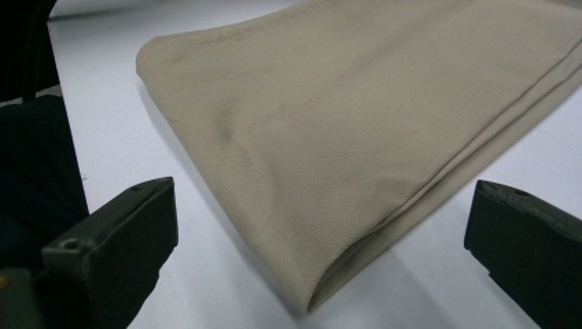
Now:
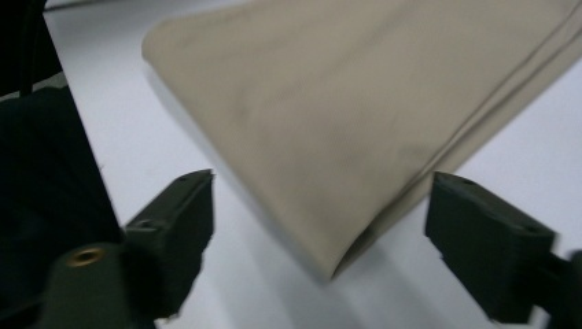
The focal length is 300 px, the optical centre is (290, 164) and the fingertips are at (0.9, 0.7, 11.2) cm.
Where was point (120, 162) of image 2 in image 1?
[103, 174]
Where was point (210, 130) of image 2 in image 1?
[193, 148]
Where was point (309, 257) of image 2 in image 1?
[282, 286]
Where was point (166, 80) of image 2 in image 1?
[156, 94]
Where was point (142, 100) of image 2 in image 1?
[132, 113]
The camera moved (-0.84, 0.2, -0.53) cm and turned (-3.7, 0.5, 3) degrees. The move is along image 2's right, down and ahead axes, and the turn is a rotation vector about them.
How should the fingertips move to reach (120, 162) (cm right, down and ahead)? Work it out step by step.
Same point in image 1: (103, 174)
Lens distortion: small
Without the rotation = (103, 174) rotated by (3.7, -0.5, -3) degrees = (100, 165)
Shift in x = 100 - 120 = -20 px
Pixels from centre = 100 - 290 = -190 px
Depth = (focal length · move right - pixels from centre · move ahead) / shift = (300 · (-0.84) - (-190) · (-0.53)) / (-20) = (-252 - 100.7) / (-20) = -352.7 / (-20) = 17.6 cm
Right of the camera = (x - centre x) · depth / focal length = (120 - 290) · 17.6 / 300 = -10.0 cm
Down from the camera = (y - centre y) · depth / focal length = (162 - 164) · 17.6 / 300 = -0.1 cm
Offset = (right, down, depth) - fingertips = (-10.0, -0.1, 17.6) - (0.9, 0.7, 11.2) = (-10.9, -0.8, 6.4) cm
Between the fingers? no
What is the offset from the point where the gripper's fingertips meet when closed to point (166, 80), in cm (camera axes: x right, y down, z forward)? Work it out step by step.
Same point in image 1: (156, 94)
Lens distortion: small
Without the rotation = (156, 94) rotated by (3.7, -0.5, -3) degrees = (147, 80)
Shift in x = 147 - 166 = -19 px
Pixels from centre = 147 - 290 = -143 px
Depth = (focal length · move right - pixels from centre · move ahead) / shift = (300 · (-0.84) - (-143) · (-0.53)) / (-19) = (-252 - 75.79) / (-19) = -327.79 / (-19) = 17.3 cm
Right of the camera = (x - centre x) · depth / focal length = (166 - 290) · 17.3 / 300 = -7.2 cm
Down from the camera = (y - centre y) · depth / focal length = (80 - 164) · 17.3 / 300 = -4.8 cm
Offset = (right, down, depth) - fingertips = (-7.2, -4.8, 17.3) - (0.9, 0.7, 11.2) = (-8.1, -5.5, 6.1) cm
Between the fingers? no
